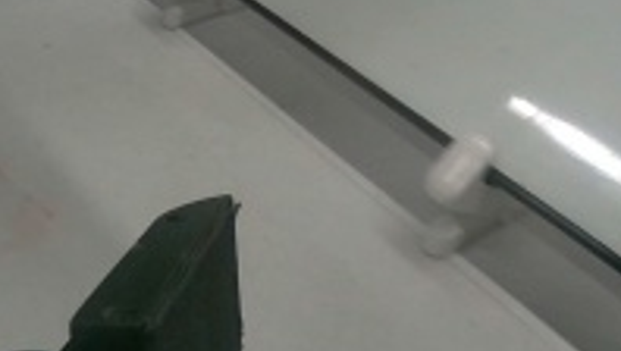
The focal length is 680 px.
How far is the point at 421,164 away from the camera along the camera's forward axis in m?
0.240

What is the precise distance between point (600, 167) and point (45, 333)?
0.158 m

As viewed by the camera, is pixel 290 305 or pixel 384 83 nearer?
pixel 290 305

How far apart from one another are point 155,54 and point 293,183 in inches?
3.93

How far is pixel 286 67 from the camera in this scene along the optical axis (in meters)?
0.287

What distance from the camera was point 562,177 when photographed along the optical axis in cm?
17.9

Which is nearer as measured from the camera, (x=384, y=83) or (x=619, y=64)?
(x=619, y=64)

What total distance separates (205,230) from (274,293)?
11.6 centimetres

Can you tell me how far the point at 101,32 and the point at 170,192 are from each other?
0.361ft

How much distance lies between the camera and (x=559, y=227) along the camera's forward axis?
17.7cm

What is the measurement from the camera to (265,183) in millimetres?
236

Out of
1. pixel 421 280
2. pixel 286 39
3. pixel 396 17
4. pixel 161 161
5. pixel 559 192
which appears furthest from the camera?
pixel 286 39

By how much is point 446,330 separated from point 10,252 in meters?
0.134

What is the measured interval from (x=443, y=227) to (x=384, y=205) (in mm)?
26

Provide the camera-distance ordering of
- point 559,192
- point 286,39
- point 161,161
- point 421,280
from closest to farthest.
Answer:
point 559,192
point 421,280
point 161,161
point 286,39

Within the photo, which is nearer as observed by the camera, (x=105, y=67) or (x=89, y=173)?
(x=89, y=173)

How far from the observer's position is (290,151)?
247mm

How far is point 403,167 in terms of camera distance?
240 mm

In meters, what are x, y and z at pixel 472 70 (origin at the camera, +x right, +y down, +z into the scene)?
(0.049, -0.032, 0.204)

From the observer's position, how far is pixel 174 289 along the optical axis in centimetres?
7.5

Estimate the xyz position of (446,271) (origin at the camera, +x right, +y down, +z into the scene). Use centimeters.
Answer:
(4.2, 2.9, 20.4)

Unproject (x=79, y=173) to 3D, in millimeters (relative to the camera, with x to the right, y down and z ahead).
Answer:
(-78, 0, 243)

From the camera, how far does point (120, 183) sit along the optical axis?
23.8cm
